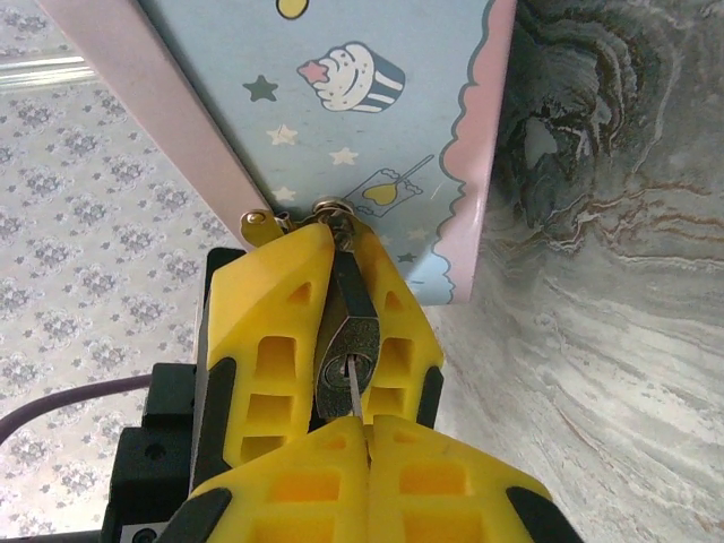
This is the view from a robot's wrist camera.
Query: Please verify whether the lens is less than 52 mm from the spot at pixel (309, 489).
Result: no
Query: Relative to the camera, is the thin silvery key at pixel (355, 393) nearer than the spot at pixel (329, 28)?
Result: no
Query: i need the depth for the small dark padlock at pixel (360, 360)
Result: 101 mm
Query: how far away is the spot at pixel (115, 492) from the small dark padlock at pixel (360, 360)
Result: 83 mm
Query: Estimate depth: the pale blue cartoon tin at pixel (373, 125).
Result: 98 mm
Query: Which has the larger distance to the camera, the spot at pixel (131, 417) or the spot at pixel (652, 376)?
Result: the spot at pixel (131, 417)
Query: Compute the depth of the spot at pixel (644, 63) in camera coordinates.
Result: 110 mm
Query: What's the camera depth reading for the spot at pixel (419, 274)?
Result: 147 mm
